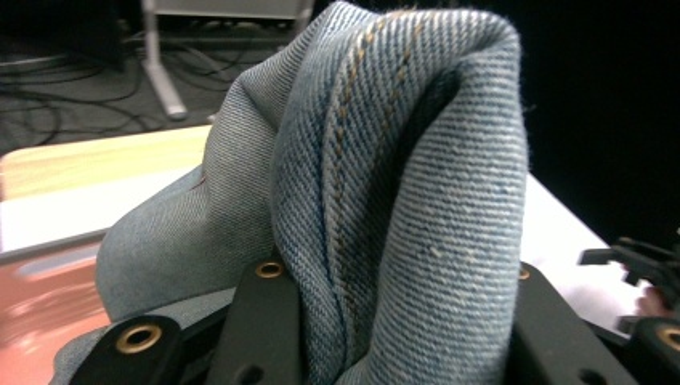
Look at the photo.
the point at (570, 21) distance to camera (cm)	104.9
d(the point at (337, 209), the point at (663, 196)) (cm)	130.8
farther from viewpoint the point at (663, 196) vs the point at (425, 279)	point at (663, 196)
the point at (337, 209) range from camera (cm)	7.0
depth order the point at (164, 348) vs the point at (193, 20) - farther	point at (193, 20)
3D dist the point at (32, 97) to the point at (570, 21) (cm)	187.7
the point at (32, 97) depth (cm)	129.8
